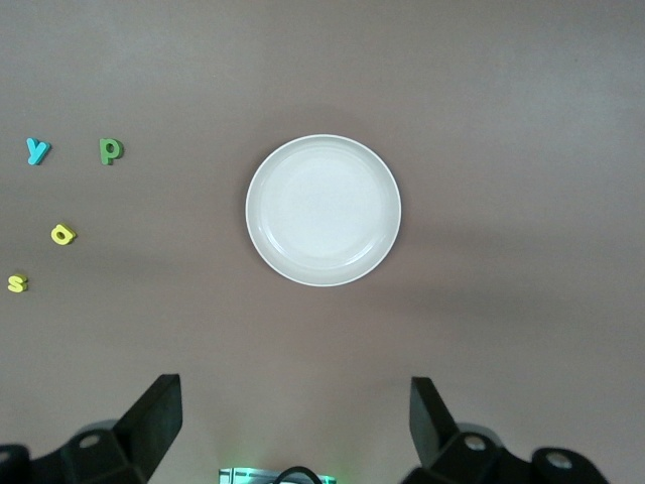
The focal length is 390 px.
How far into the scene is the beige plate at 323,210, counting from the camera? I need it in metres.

0.517 m

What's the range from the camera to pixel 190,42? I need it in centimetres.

46.2 cm

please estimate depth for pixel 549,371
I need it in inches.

23.4 in

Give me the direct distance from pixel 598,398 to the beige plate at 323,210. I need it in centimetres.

52.8 cm

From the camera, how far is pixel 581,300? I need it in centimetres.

56.2 cm

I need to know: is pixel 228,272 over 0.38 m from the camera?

yep

